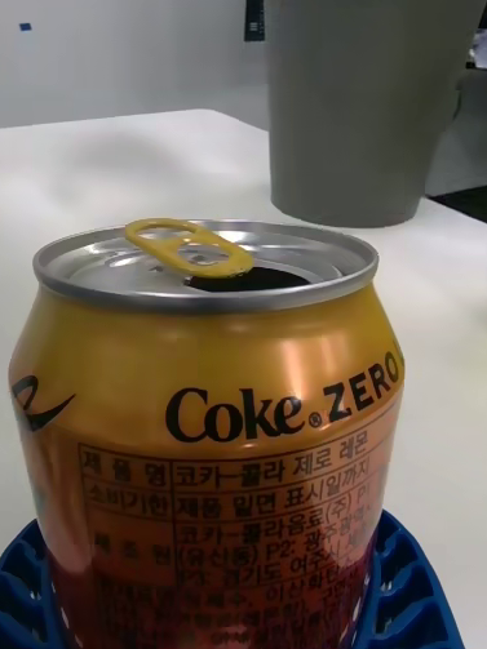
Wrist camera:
nearest pick (pixel (362, 219), pixel (22, 160)): Pixel (362, 219)
pixel (419, 10)-to-pixel (472, 241) depth gap: 10.2 cm
direct distance pixel (472, 241)–pixel (437, 250): 4.6 cm
depth reading for pixel (437, 250): 49.2 cm
pixel (477, 101) depth estimate: 238.6 cm
